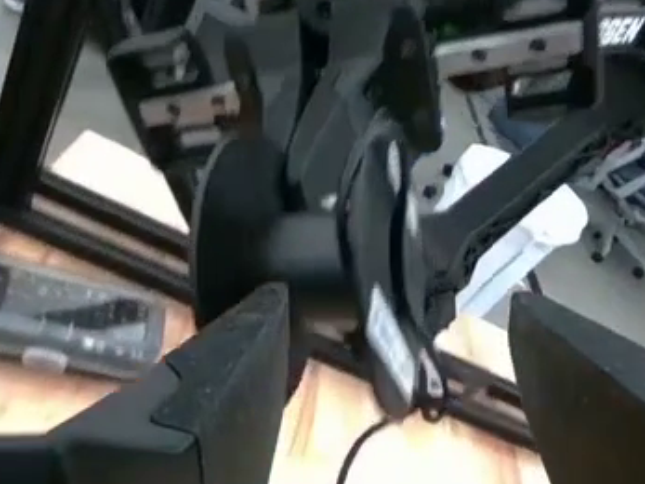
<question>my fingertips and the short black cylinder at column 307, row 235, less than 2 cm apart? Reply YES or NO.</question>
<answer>NO</answer>
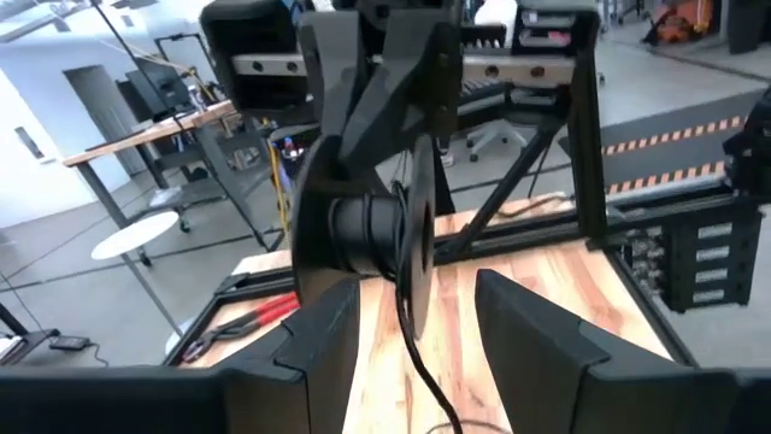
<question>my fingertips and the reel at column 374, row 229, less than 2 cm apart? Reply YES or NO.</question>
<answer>NO</answer>
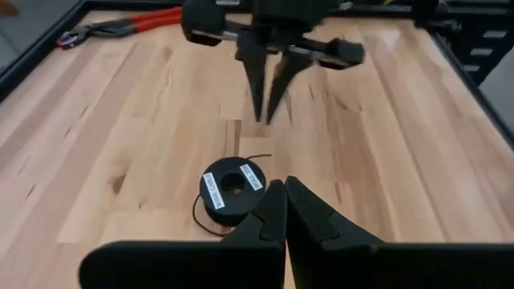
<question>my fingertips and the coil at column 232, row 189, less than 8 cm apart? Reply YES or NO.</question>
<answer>NO</answer>
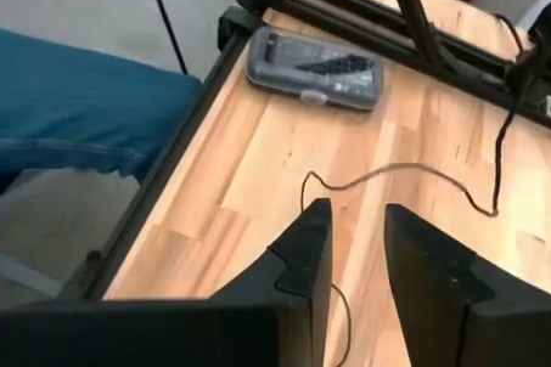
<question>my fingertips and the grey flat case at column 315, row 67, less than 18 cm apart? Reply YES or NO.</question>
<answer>NO</answer>
